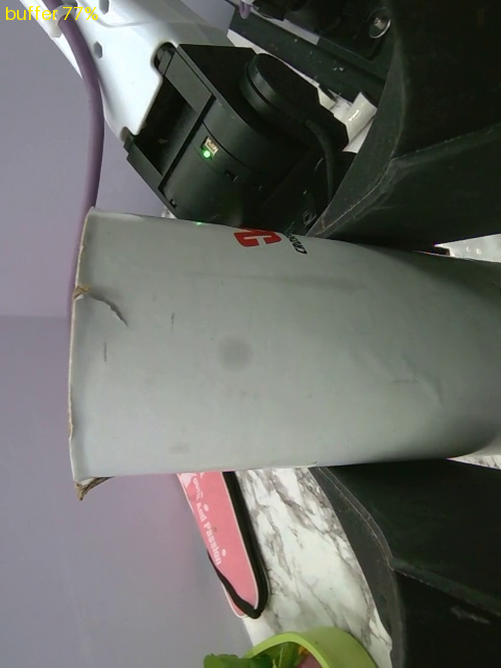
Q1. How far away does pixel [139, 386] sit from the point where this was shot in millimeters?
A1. Its depth is about 75 mm.

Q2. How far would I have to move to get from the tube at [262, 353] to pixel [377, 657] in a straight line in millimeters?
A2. Best guess: 562 mm.

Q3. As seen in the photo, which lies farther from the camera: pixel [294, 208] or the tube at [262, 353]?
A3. Pixel [294, 208], by depth.

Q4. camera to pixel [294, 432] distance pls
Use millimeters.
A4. Somewhere near 88 mm.

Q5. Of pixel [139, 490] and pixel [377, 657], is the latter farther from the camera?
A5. Nope

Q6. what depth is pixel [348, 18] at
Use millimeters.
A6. The depth is 493 mm.

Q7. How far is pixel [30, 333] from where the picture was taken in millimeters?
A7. About 927 mm from the camera.

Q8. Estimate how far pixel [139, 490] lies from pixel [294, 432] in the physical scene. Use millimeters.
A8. I get 768 mm.

